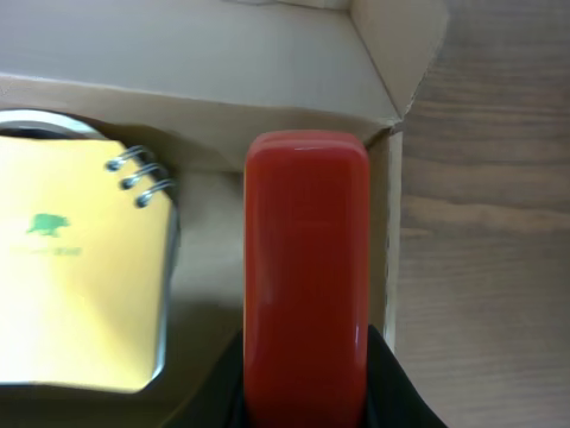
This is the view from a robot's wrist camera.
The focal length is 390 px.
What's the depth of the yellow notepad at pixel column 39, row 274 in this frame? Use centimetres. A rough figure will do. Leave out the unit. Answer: 12
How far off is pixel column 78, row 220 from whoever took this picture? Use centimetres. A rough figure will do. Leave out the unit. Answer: 13
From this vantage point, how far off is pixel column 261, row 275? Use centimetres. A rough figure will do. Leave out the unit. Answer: 6
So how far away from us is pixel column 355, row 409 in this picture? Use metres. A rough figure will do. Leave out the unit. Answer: 0.06
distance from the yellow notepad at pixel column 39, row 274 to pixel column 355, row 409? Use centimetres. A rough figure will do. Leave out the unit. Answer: 11
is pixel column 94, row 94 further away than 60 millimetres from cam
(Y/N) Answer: Y
